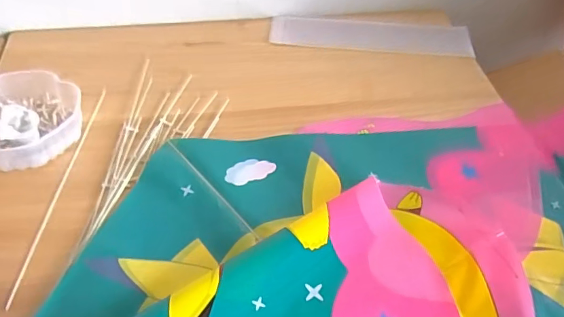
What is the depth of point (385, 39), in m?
0.823
